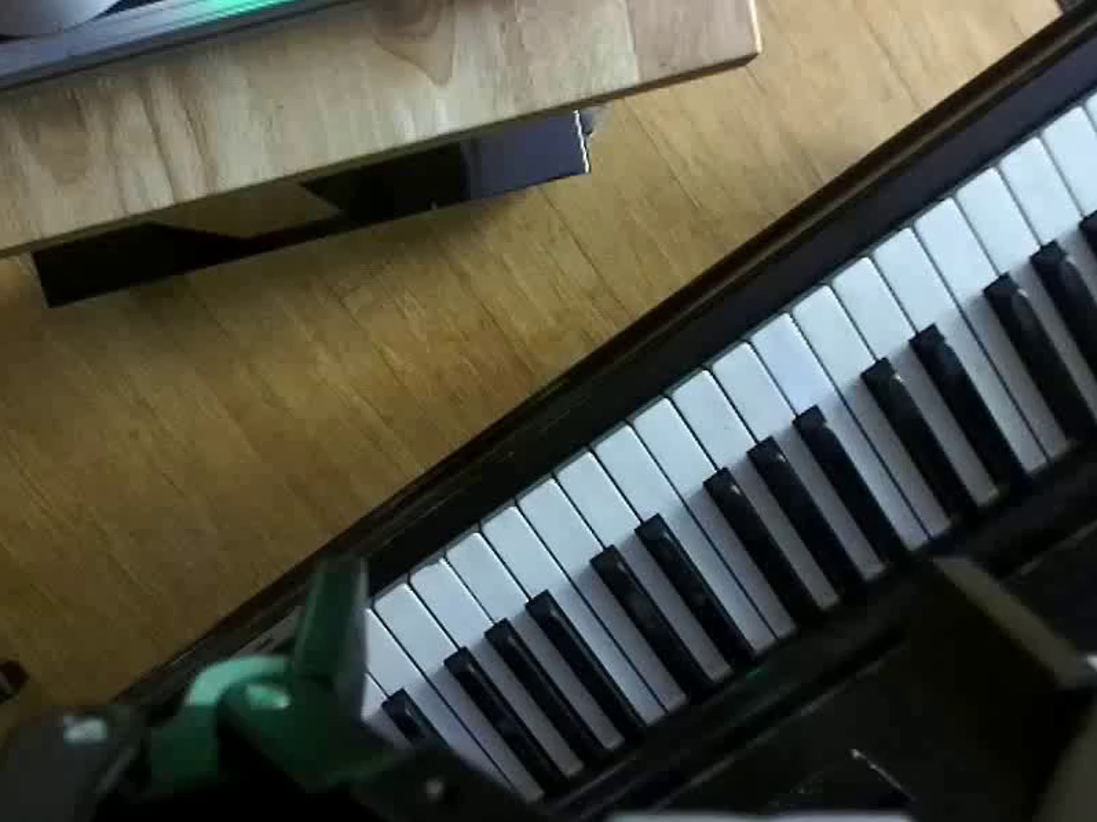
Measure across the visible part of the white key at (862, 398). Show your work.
Real size: about 14.1 cm
Edges: (810, 293), (931, 535)
Apparent size = sqrt((931 - 810)^2 + (535 - 293)^2) = 271 px
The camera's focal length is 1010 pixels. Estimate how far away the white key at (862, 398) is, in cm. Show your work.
Depth = focal length * real size / apparent size = 1010 * 14.1 / 271 = 52.5 cm
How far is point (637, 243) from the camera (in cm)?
121.3
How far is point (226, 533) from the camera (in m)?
1.293
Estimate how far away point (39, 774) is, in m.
0.102
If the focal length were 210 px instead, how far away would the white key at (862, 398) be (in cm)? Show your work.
Depth = focal length * real size / apparent size = 210 * 14.1 / 271 = 10.9 cm
